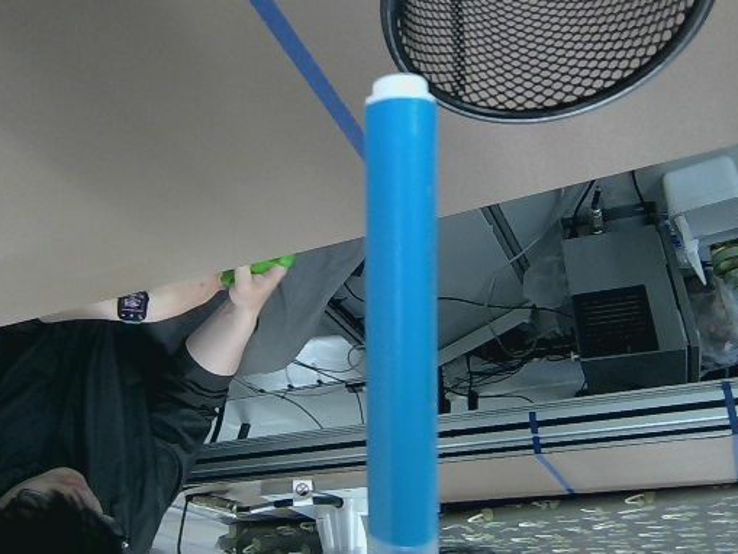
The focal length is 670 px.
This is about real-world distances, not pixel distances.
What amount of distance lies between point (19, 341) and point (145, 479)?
0.864 ft

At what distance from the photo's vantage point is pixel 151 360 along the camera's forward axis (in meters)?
1.065

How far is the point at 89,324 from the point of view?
3.138ft

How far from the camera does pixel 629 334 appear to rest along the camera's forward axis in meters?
1.337

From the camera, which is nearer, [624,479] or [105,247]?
[105,247]

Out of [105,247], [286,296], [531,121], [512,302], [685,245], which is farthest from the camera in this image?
[512,302]

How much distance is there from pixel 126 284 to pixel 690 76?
1.310 ft

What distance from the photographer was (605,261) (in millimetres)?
1426

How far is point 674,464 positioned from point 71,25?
0.914 meters

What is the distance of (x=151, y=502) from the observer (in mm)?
966

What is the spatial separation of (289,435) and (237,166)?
76.7cm

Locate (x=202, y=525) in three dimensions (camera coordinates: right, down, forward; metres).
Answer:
(-0.329, 0.490, 1.323)

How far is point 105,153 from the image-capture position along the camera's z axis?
0.378 meters

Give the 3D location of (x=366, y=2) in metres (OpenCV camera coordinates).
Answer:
(-0.001, -0.121, 0.291)

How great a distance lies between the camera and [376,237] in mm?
119

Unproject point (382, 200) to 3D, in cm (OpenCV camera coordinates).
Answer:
(0.2, -1.3, 11.7)

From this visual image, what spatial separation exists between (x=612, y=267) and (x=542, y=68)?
1273mm

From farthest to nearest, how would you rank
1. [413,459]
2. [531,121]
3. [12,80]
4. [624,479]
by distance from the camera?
1. [624,479]
2. [12,80]
3. [531,121]
4. [413,459]

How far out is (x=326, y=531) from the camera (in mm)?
1116

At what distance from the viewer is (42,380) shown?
88.8cm

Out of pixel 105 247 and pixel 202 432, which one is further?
pixel 202 432

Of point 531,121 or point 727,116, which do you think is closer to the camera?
point 531,121

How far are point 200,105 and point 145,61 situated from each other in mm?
36
